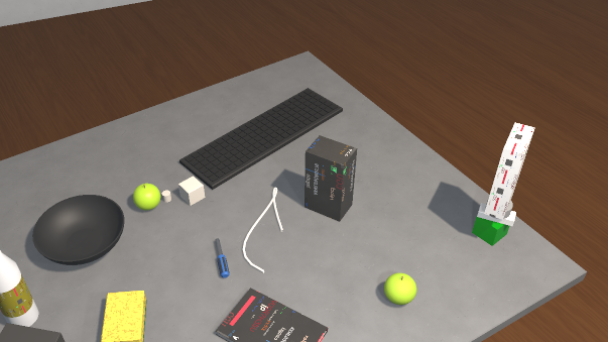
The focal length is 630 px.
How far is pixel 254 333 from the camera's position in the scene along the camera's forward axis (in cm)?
113.9

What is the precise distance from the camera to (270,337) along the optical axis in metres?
1.133

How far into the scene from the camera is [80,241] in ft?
4.290

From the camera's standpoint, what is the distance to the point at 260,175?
4.846ft

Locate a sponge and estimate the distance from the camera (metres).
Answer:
[124, 321], 1.128 metres

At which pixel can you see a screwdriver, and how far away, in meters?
[222, 260], 1.258 meters

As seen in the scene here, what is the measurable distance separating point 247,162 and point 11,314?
622mm

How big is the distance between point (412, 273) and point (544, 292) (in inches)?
9.68

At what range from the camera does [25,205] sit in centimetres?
139.2

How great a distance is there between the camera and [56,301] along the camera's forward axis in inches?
47.11

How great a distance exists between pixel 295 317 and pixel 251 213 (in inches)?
11.74

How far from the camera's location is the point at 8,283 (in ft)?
3.490

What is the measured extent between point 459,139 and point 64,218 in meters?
1.804

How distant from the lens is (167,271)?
49.48 inches

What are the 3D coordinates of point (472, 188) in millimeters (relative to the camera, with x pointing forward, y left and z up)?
(1452, -377, -39)

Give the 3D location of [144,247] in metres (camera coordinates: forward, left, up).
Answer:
(1.304, 0.338, -0.163)

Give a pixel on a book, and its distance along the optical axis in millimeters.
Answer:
[271,331], 1143 millimeters
